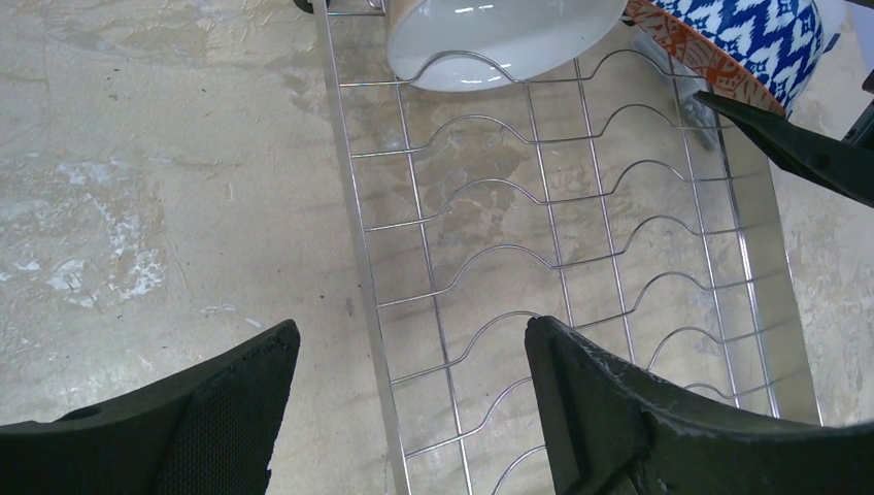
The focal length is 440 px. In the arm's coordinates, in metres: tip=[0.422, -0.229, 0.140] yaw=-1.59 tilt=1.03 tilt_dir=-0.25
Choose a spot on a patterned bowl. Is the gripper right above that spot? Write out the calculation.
Patterned bowl: at (747, 41)
Where the gripper would land: (355, 324)
Offset right in the picture ≈ 0.152 m
Offset up in the picture ≈ 0.130 m
Picture right, in the arm's axes = (cos(yaw), sin(yaw)) = (cos(-1.59), sin(-1.59)) = (-0.019, -1.000)
Picture up, in the arm's axes = (-sin(yaw), cos(yaw)) = (1.000, -0.019)
Move = offset right · picture right + offset up · picture up = 0.152 · (-0.019, -1.000) + 0.130 · (1.000, -0.019) = (0.127, -0.154) m
New position = tip + move = (0.422, -0.229) + (0.127, -0.154) = (0.549, -0.383) m
Length of the move = √(0.127² + (-0.154)²) = 0.200 m
Lined up (within 0.02 m)? 0.200 ≥ 0.02, so no
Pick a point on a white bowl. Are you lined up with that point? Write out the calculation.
White bowl: at (529, 33)
Where the gripper would land: (355, 324)
Offset right in the picture ≈ 0.085 m
Offset up in the picture ≈ 0.170 m
Picture right, in the arm's axes = (cos(yaw), sin(yaw)) = (cos(-1.59), sin(-1.59)) = (-0.019, -1.000)
Picture up, in the arm's axes = (-sin(yaw), cos(yaw)) = (1.000, -0.019)
Move = offset right · picture right + offset up · picture up = 0.085 · (-0.019, -1.000) + 0.170 · (1.000, -0.019) = (0.168, -0.088) m
New position = tip + move = (0.422, -0.229) + (0.168, -0.088) = (0.590, -0.317) m
Length of the move = √(0.168² + (-0.088)²) = 0.190 m
Lined up (within 0.02 m)? 0.190 ≥ 0.02, so no
